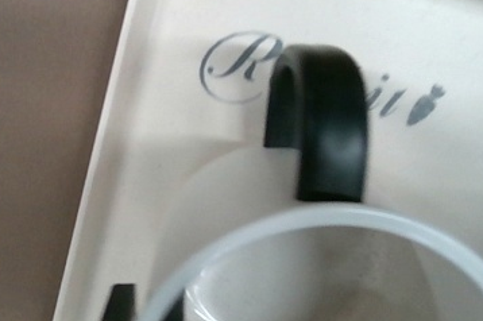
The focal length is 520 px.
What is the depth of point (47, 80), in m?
0.192
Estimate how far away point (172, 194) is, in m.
0.195
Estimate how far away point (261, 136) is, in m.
0.189
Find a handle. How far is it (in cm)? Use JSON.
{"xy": [316, 103], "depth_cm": 12.1}
